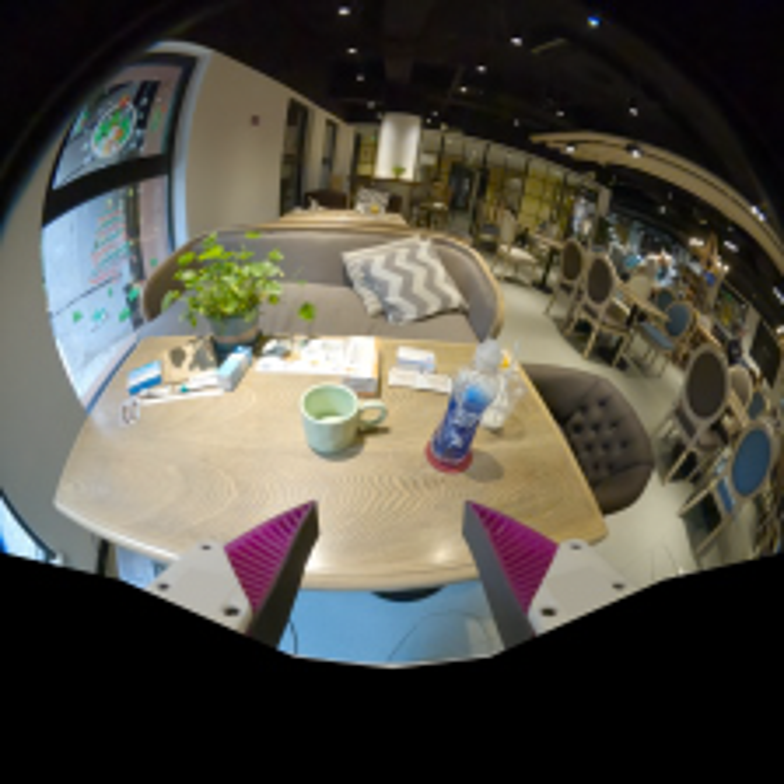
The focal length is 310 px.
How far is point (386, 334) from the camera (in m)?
1.306
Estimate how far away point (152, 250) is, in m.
1.248
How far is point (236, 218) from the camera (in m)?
2.066
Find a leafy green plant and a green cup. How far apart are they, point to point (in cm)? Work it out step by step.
Leafy green plant: at (218, 285), depth ≈ 58.5 cm
Green cup: at (330, 407), depth ≈ 56.6 cm
Offset across the image ≈ 39.2 cm
Depth offset = 58.5 - 56.6 = 1.9 cm
Straight-line distance = sqrt(offset across the image^2 + depth offset^2) = sqrt(39.2^2 + 1.9^2) = 39.2 cm
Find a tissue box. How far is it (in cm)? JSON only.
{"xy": [152, 372], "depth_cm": 57.2}
